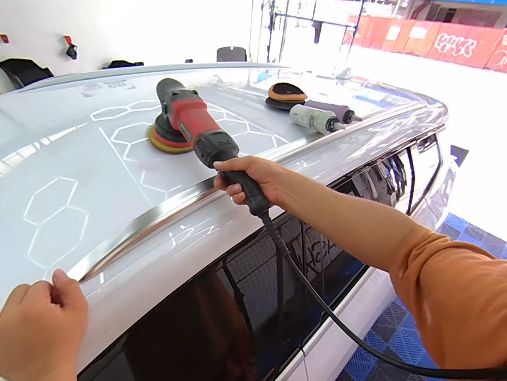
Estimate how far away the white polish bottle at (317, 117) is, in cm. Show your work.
Opposite edges: (289, 110), (345, 128)
Physical size ~ 16.9 cm
Apparent size = sqrt((345 - 289)**2 + (128 - 110)**2) = 59 px
Focal length ~ 240 px
Depth = focal length * physical size / apparent size = 240 * 16.9 / 59 = 68.7 cm
